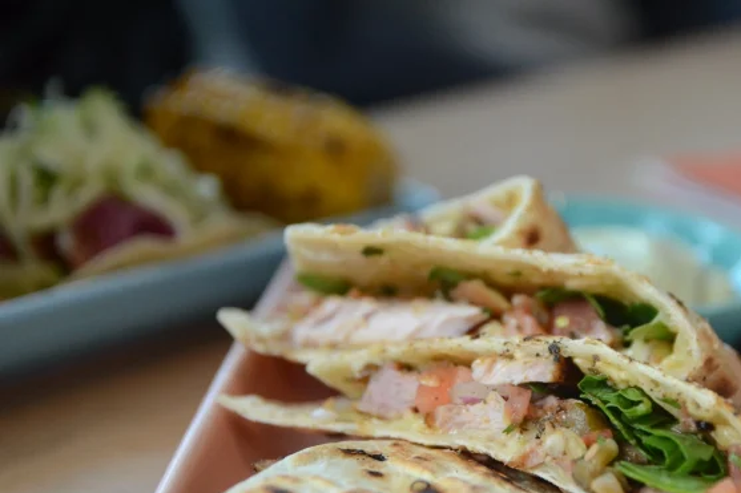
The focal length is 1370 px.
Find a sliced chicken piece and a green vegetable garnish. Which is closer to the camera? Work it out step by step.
Sliced chicken piece: pixel (383, 320), depth ≈ 30.3 cm
Green vegetable garnish: pixel (656, 441), depth ≈ 26.1 cm
Depths: 26.1 < 30.3
Closer: green vegetable garnish
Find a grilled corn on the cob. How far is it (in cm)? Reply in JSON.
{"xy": [276, 145], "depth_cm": 42.8}
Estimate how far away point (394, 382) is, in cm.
29.0
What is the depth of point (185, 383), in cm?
34.7
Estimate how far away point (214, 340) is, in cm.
36.9
